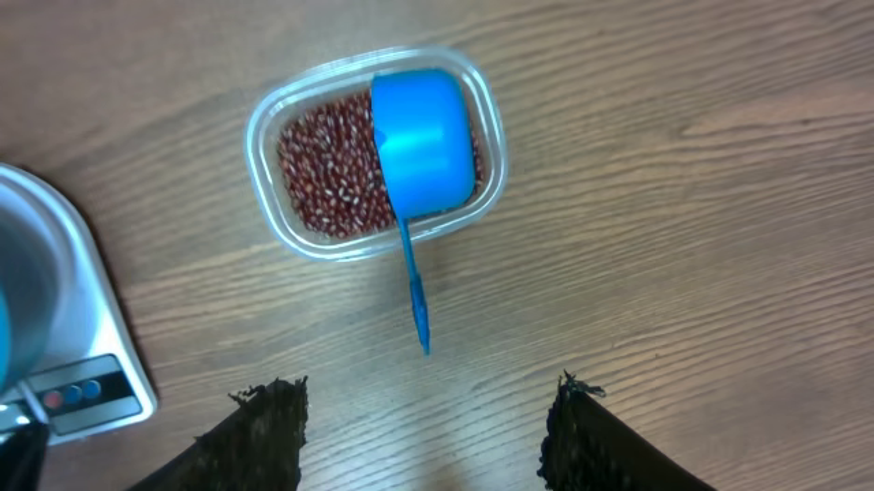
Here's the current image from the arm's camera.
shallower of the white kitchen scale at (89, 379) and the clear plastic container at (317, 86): The clear plastic container
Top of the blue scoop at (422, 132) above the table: 13.4 centimeters
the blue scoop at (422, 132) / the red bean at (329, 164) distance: 10.4 centimeters
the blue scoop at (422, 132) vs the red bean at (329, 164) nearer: The blue scoop
